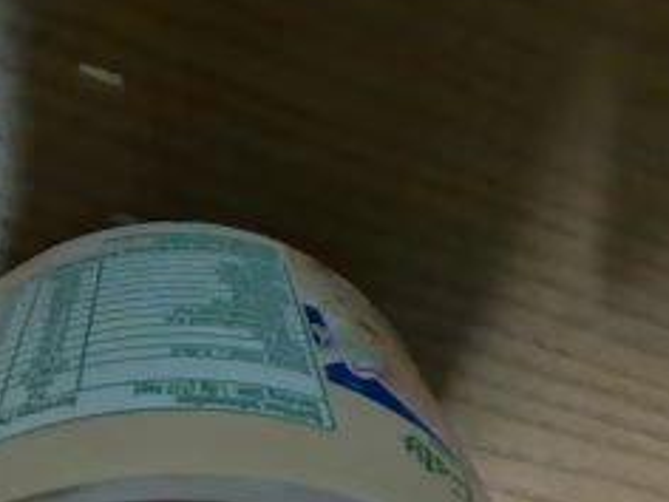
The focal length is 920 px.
Which is nearest the camera out of the spot at pixel (282, 338) and the spot at pixel (282, 38)?
spot at pixel (282, 338)

So is the spot at pixel (619, 307) further from the camera than 6 cm, would you say? (yes/no)
yes

Between the spot at pixel (500, 483) and the spot at pixel (355, 143), how far is it? (in centimeters) Round it. Number only.
6

What's the distance from my viewpoint to the spot at pixel (355, 143)? (in centimeters) Round it. Number only.
12

How far away does the spot at pixel (644, 458) sit from the point where this was shot? (in centimeters) Round it. Number only.
14

Tell me the distance from the camera to the spot at pixel (296, 290). (in centimeters) Round it. Number only.
10

Estimate the camera's range to the spot at pixel (500, 483). (in centimeters) Round it. Number only.
14

